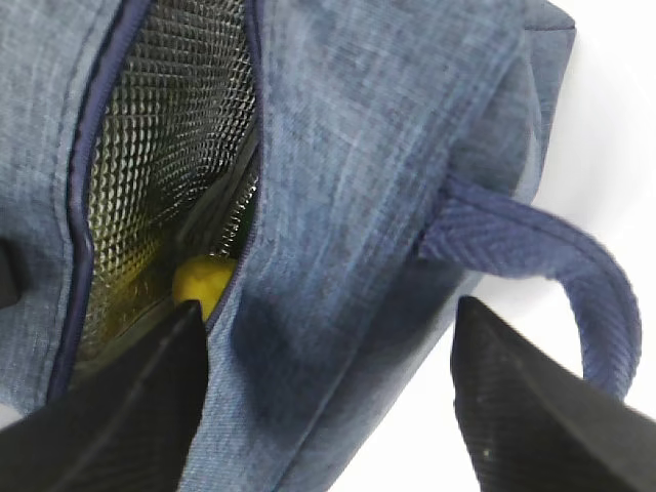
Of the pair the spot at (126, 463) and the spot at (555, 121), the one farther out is the spot at (555, 121).
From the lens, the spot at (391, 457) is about 11.4 inches away.
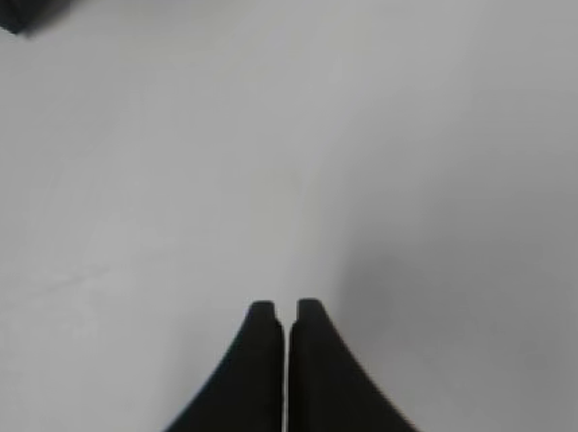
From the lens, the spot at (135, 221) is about 8.2 inches away.
